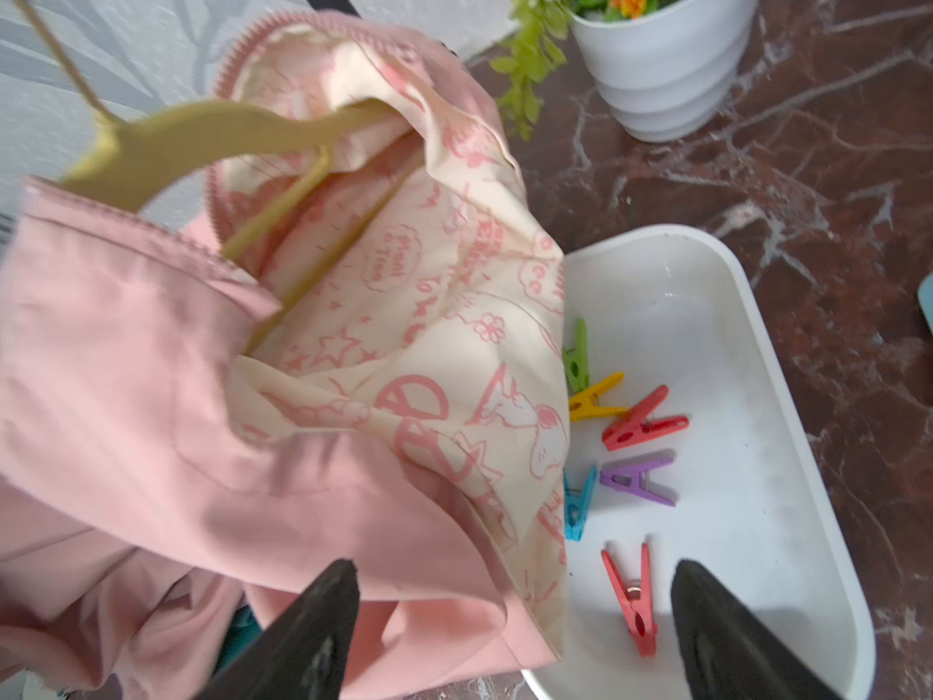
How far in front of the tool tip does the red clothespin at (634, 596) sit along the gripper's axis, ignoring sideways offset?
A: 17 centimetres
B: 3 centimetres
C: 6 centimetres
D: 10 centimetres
D
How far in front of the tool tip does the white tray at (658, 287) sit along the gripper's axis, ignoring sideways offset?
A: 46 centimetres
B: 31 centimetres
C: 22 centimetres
C
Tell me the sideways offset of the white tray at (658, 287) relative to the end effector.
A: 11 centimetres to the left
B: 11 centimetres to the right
B
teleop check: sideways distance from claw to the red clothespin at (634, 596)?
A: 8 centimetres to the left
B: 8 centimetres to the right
B
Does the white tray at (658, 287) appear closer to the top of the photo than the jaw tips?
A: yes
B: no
A
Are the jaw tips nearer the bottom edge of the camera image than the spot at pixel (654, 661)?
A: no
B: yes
A
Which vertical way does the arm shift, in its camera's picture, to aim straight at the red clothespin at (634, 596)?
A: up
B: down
B
